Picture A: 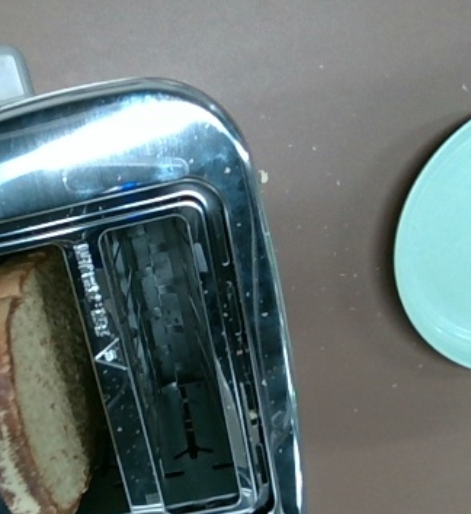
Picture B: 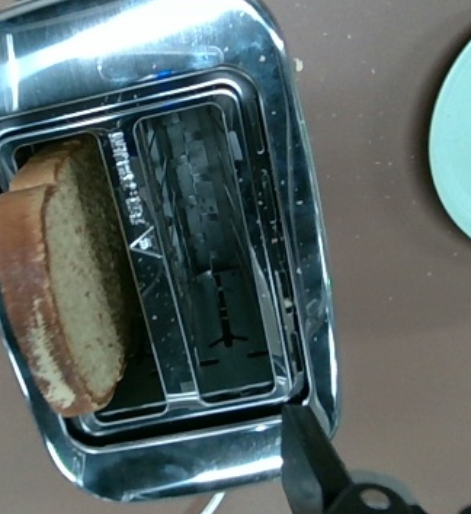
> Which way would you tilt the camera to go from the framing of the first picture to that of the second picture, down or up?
Down.
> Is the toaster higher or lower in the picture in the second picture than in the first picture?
Higher.
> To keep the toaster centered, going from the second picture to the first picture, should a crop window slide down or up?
Down.
